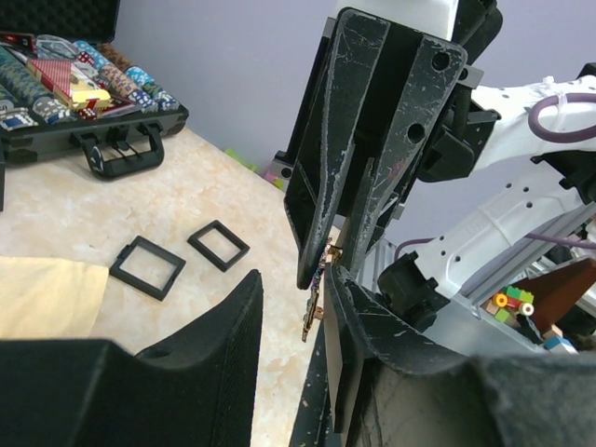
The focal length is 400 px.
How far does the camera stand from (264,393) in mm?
452

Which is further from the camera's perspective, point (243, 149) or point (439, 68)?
point (243, 149)

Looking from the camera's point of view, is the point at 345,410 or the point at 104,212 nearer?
the point at 345,410

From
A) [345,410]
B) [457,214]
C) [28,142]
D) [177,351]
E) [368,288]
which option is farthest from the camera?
[457,214]

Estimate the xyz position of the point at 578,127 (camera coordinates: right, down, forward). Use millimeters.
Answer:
(259, -89, 368)

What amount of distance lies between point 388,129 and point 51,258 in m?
0.404

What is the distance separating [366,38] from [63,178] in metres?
0.483

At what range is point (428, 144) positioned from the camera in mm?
209

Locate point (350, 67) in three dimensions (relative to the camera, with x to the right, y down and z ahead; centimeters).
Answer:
(2.3, -6.8, 17.6)

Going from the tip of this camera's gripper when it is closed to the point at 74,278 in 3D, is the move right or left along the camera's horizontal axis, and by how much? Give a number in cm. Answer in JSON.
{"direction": "left", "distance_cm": 23.8}

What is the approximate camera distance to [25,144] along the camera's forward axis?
471 mm

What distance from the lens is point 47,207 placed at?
0.475 metres

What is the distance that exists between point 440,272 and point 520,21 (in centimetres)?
42.6

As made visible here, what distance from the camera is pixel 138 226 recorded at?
1.743 ft

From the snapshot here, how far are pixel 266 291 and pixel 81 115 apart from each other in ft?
1.150

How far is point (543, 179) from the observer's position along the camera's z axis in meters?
0.455

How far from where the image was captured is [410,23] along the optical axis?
183 millimetres

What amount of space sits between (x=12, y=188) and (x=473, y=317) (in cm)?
76.0

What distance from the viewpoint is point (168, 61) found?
2.529 ft

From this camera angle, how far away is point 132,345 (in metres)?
0.409

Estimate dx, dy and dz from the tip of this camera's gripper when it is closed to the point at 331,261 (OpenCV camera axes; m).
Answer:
(0.014, -0.005, 0.009)

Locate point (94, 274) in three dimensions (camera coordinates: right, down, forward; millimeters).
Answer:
(-224, 56, 441)

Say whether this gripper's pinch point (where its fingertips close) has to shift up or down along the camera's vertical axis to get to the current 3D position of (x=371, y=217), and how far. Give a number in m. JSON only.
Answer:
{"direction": "up", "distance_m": 0.022}

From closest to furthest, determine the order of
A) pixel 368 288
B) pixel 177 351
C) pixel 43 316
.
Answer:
pixel 177 351 → pixel 43 316 → pixel 368 288

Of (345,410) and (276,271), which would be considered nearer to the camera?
(345,410)

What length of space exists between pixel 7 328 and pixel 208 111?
1.830 feet

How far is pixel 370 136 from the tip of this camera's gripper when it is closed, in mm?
74
